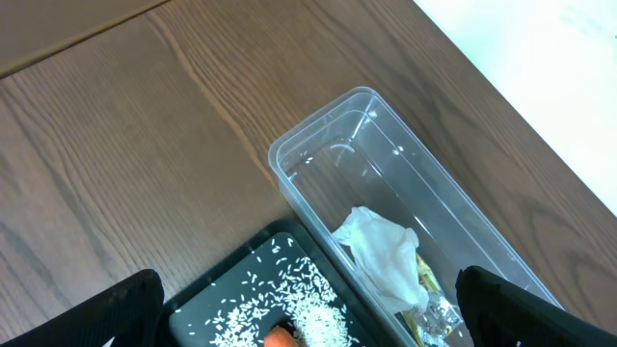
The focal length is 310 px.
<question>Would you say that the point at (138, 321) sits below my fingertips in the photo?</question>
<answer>Yes.</answer>
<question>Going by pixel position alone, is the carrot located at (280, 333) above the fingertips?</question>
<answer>No.</answer>
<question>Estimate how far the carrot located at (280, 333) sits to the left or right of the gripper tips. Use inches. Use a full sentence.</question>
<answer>Lining my fingers up with the carrot located at (280, 333) takes a sideways move of 1.2 in to the left.</answer>
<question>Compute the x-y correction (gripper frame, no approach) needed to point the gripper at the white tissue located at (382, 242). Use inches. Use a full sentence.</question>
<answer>To center the white tissue located at (382, 242) on the tool axis, the gripper moves 3.3 in to the right and 6.2 in down.</answer>
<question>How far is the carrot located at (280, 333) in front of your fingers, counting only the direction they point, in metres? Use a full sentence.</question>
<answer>The axial distance from the jaws to the carrot located at (280, 333) is 0.140 m.</answer>
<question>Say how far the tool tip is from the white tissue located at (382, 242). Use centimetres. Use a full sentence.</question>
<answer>Measured at the fingertips, my distance to the white tissue located at (382, 242) is 28.0 cm.</answer>
